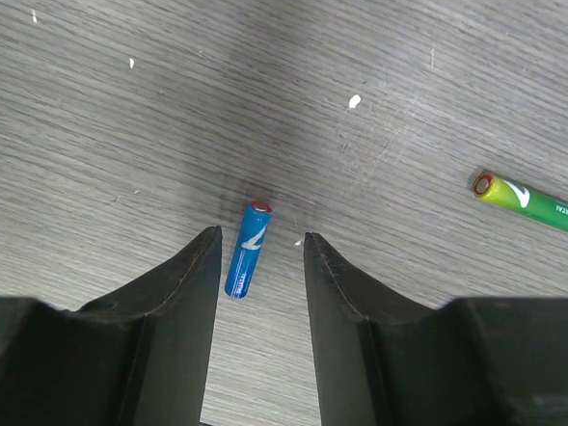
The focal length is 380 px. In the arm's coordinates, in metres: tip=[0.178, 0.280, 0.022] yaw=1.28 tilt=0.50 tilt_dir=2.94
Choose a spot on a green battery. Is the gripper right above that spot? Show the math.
Green battery: at (495, 190)
Spot straight below the gripper: (261, 240)
Gap right in the image ≈ 0.086 m
Gap up in the image ≈ 0.023 m
Image right, in the arm's axes = (cos(yaw), sin(yaw)) = (cos(1.28), sin(1.28)) = (0.287, 0.958)
Image up, in the arm's axes = (-sin(yaw), cos(yaw)) = (-0.958, 0.287)
Move = gap right × image right + gap up × image up = 0.086 × (0.287, 0.958) + 0.023 × (-0.958, 0.287) = (0.003, 0.089) m
Target = tip + move = (0.178, 0.280) + (0.003, 0.089) = (0.181, 0.369) m
Length of the move = √(0.003² + 0.089²) = 0.089 m
Lined up (within 0.02 m)? 0.089 ≥ 0.02, so no
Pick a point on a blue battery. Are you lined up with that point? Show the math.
Blue battery: at (257, 216)
Spot straight below the gripper: (261, 240)
Gap right in the image ≈ -0.001 m
Gap up in the image ≈ 0.010 m
Image right, in the arm's axes = (cos(yaw), sin(yaw)) = (cos(1.28), sin(1.28)) = (0.287, 0.958)
Image up, in the arm's axes = (-sin(yaw), cos(yaw)) = (-0.958, 0.287)
Move = gap right × image right + gap up × image up = -0.001 × (0.287, 0.958) + 0.010 × (-0.958, 0.287) = (-0.010, 0.002) m
Target = tip + move = (0.178, 0.280) + (-0.010, 0.002) = (0.168, 0.282) m
Length of the move = √((-0.010)² + 0.002²) = 0.010 m
Lined up (within 0.02 m)? 0.010 < 0.02, so yes
